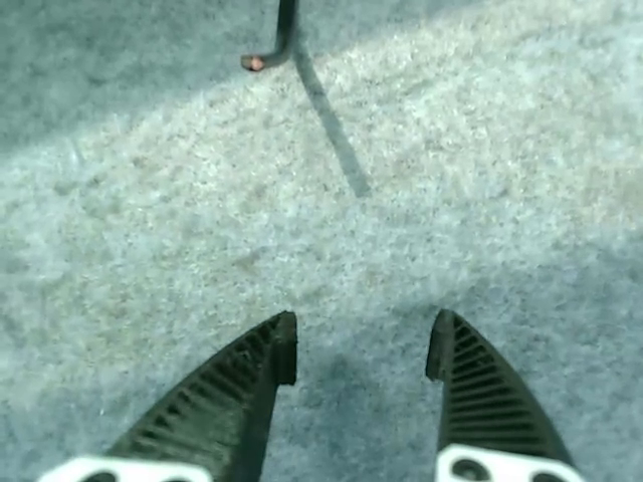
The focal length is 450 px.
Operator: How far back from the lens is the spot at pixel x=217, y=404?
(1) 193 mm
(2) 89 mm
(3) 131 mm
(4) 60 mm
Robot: 2
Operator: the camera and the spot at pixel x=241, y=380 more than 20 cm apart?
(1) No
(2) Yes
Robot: 1
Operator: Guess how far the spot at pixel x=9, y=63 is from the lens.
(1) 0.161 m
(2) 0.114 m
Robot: 1
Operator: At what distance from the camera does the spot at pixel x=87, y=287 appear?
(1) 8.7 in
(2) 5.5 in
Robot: 2
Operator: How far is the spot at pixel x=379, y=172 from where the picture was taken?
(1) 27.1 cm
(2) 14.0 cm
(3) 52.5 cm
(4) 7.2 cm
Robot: 2
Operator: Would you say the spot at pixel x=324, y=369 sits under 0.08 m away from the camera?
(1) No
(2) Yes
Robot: 1
